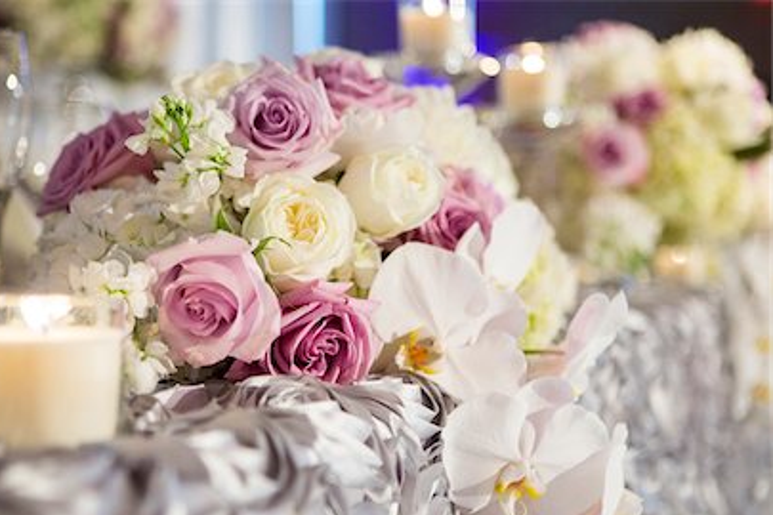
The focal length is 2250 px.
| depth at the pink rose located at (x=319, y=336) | 1221 millimetres |
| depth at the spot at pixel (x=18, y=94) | 1633 millimetres |
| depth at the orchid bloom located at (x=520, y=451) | 1224 millimetres |
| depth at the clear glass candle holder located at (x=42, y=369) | 991 millimetres |
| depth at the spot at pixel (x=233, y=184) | 1248 millimetres |
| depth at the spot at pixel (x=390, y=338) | 1270 millimetres |
